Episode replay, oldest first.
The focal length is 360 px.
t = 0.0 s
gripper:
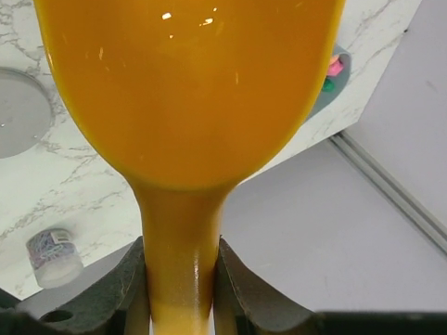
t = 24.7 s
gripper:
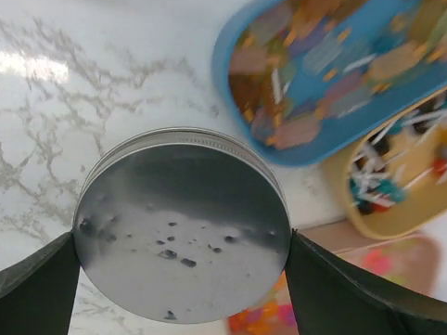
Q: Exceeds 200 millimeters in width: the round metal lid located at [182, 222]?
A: no
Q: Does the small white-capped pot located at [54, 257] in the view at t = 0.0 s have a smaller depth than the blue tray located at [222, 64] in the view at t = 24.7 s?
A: no
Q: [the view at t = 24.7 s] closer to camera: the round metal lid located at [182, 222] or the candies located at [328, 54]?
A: the round metal lid
